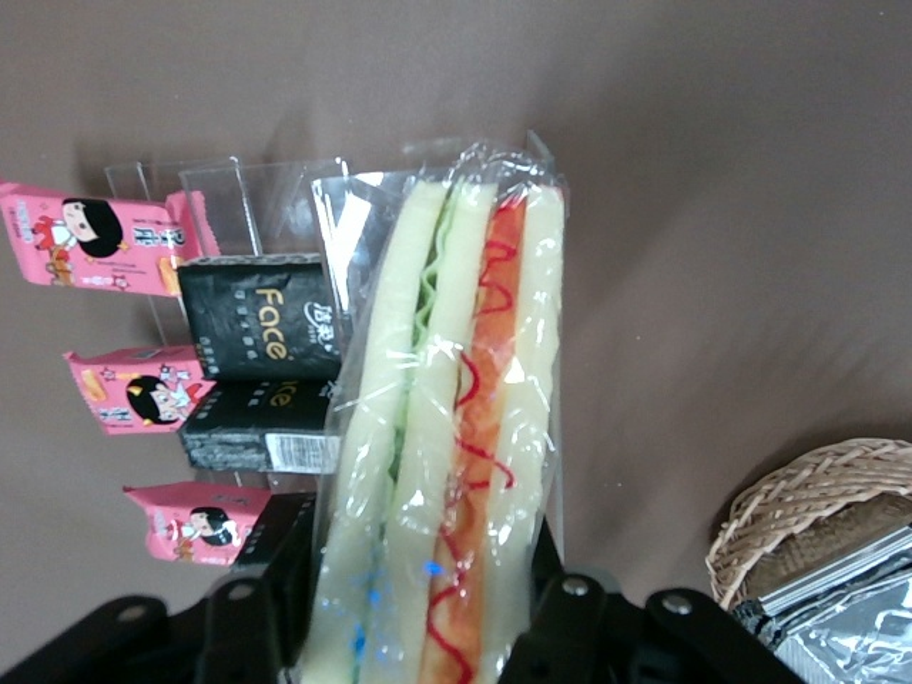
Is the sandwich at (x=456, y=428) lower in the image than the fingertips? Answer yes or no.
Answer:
No.
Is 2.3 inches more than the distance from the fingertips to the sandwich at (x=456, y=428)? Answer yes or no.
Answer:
Yes.
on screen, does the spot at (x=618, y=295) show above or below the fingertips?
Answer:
Above.
